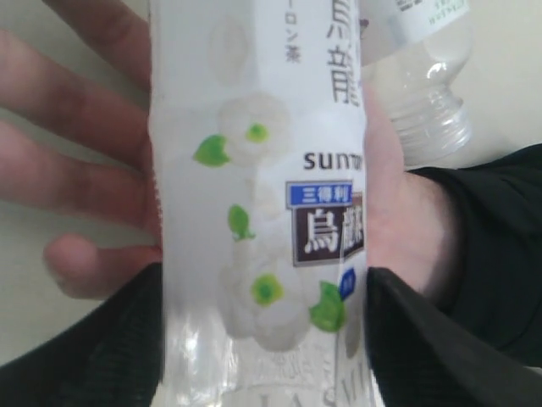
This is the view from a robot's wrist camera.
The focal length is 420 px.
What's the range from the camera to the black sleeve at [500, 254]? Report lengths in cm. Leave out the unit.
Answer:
18.6
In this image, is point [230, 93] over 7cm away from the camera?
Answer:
Yep.
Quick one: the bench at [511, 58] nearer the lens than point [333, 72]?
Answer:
Nope.
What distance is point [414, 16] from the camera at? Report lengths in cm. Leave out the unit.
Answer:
16.8
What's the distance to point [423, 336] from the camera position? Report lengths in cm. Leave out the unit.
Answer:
8.2
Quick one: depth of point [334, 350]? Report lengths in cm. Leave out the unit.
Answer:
9.7
